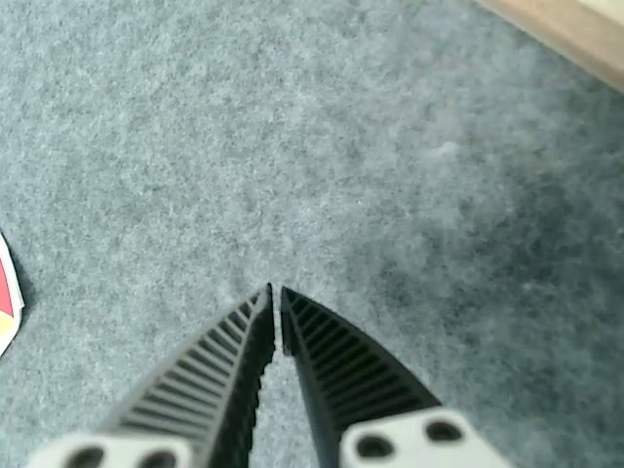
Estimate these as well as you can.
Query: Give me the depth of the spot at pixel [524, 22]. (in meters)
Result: 0.121m.
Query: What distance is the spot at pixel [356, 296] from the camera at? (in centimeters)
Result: 13.6cm.
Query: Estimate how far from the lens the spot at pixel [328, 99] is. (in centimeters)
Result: 14.3cm.
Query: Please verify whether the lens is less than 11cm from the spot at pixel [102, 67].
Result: No.
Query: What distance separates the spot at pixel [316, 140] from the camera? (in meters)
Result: 0.145m.
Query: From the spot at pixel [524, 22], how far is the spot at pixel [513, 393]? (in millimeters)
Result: 100mm.
